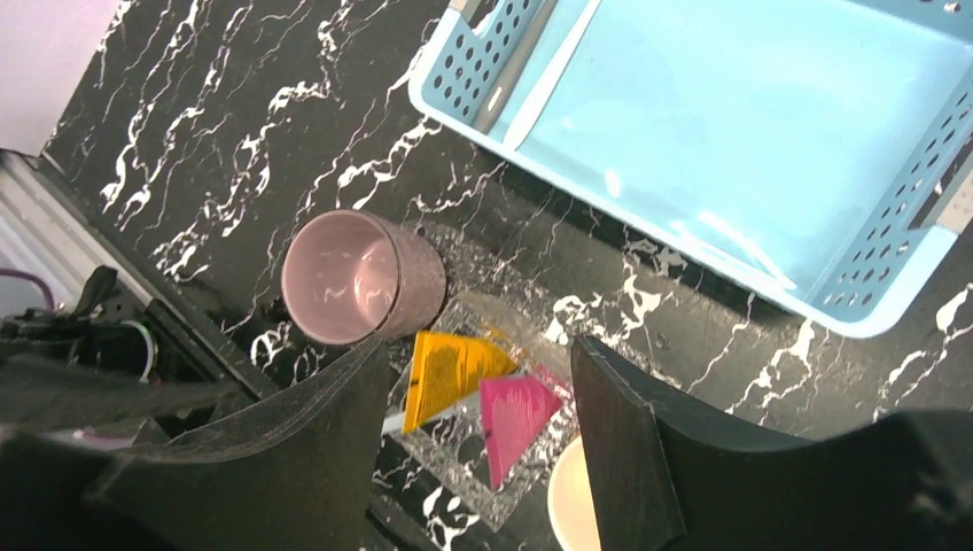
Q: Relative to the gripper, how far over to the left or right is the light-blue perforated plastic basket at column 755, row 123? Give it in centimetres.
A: 18.9 cm to the right, roughly.
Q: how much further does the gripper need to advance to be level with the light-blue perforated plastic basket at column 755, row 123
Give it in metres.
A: 0.206 m more.
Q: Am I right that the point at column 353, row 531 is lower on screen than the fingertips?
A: Yes.
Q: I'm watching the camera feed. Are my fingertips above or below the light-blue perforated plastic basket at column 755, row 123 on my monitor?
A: In the picture, the fingertips are below the light-blue perforated plastic basket at column 755, row 123.
